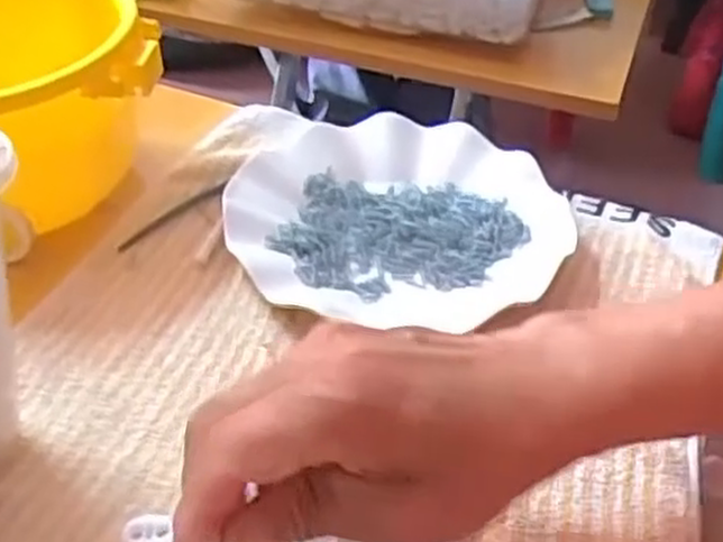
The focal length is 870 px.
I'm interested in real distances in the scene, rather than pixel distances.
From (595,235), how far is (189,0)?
0.44 metres

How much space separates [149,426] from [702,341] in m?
0.23

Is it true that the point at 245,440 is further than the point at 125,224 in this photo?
No

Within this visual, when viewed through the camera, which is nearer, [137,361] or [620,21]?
[137,361]

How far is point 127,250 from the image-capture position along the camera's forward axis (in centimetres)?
48.5

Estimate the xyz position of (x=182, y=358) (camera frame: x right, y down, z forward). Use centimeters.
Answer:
(-8.6, 4.2, 42.7)

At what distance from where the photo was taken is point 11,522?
0.36 m

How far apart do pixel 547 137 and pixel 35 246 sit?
1.08 metres

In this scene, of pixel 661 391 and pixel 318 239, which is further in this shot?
pixel 318 239

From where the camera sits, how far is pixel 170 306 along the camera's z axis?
453 millimetres

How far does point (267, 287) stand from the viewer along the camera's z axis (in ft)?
1.43

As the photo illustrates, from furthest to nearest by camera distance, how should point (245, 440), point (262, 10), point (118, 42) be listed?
1. point (262, 10)
2. point (118, 42)
3. point (245, 440)

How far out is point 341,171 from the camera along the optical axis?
1.733ft

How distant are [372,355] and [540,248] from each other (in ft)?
0.75

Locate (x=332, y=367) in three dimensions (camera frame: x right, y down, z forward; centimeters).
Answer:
(-0.8, 2.8, 25.9)

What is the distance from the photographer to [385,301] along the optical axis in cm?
45.1

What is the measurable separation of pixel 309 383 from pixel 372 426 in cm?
2.2

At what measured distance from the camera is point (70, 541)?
1.163ft

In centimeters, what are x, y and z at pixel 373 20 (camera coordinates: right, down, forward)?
(0.9, -20.0, 68.4)

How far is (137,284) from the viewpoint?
46.7 centimetres

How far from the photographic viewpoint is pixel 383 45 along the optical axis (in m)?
0.68

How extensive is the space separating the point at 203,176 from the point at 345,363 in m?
0.30

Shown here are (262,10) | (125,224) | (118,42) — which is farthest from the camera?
(262,10)
